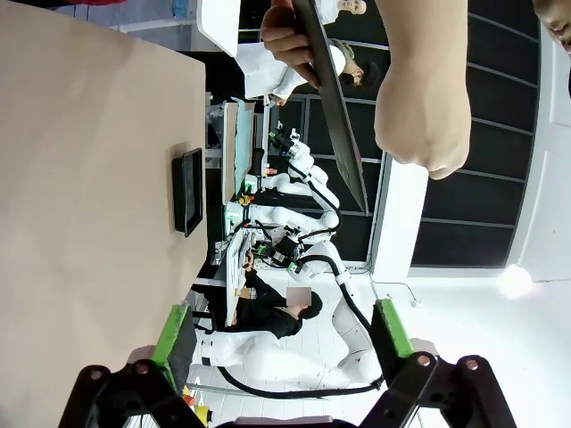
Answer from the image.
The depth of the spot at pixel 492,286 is 4.9 m.
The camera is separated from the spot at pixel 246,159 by 2.6 m.
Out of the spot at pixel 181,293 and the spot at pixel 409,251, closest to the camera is the spot at pixel 181,293.
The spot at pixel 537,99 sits 4.1 m from the camera.
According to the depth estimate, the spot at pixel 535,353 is 3.3 m from the camera.
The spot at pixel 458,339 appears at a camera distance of 3.8 m.
